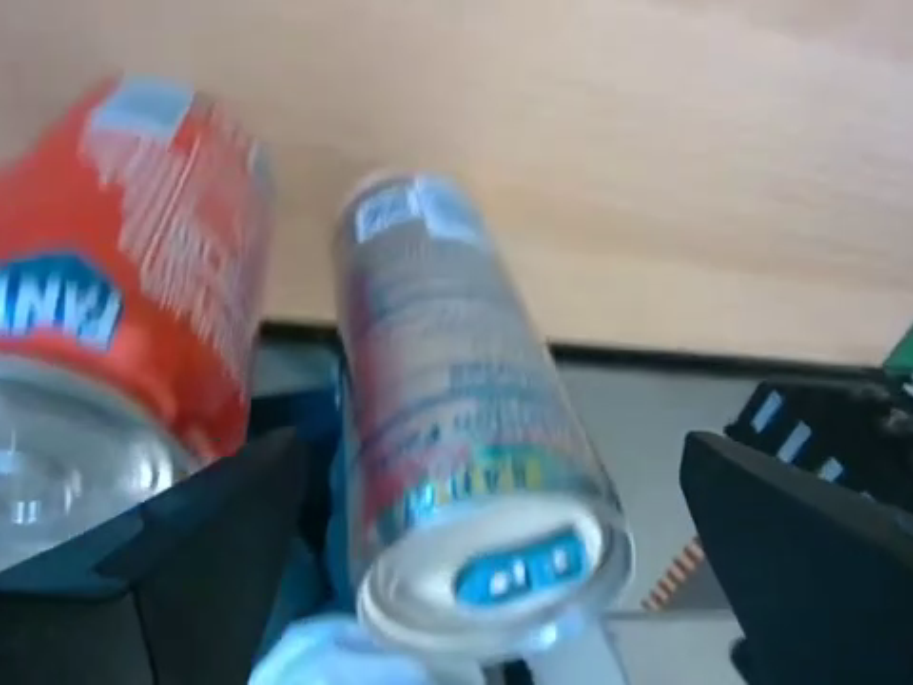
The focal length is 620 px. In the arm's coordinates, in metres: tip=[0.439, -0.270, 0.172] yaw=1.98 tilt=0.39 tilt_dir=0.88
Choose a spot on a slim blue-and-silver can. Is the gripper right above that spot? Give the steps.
Slim blue-and-silver can: pixel (463, 457)
Going straight down, the gripper lands at: (495, 456)
Offset right in the picture ~ -0.007 m
Offset up in the picture ~ 0.005 m
Picture right, in the arm's axes = (cos(yaw), sin(yaw)) = (cos(1.98), sin(1.98)) = (-0.398, 0.917)
Picture up, in the arm's axes = (-sin(yaw), cos(yaw)) = (-0.917, -0.398)
Move = offset right * picture right + offset up * picture up = -0.007 * (-0.398, 0.917) + 0.005 * (-0.917, -0.398) = (-0.002, -0.008) m
Goal = tip + move = (0.439, -0.270) + (-0.002, -0.008) = (0.437, -0.278) m
Length of the move = sqrt((-0.002)**2 + (-0.008)**2) = 0.008 m
Lined up (within 0.02 m)? 0.008 < 0.02, so yes
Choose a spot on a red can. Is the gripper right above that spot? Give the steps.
Red can: pixel (44, 410)
Going straight down, the gripper lands at: (495, 456)
Offset right in the picture ~ -0.069 m
Offset up in the picture ~ 0.020 m
Picture right, in the arm's axes = (cos(yaw), sin(yaw)) = (cos(1.98), sin(1.98)) = (-0.398, 0.917)
Picture up, in the arm's axes = (-sin(yaw), cos(yaw)) = (-0.917, -0.398)
Move = offset right * picture right + offset up * picture up = -0.069 * (-0.398, 0.917) + 0.020 * (-0.917, -0.398) = (0.009, -0.071) m
Goal = tip + move = (0.439, -0.270) + (0.009, -0.071) = (0.448, -0.341) m
Length of the move = sqrt(0.009**2 + (-0.071)**2) = 0.072 m
Lined up (within 0.02 m)? 0.072 >= 0.02, so no
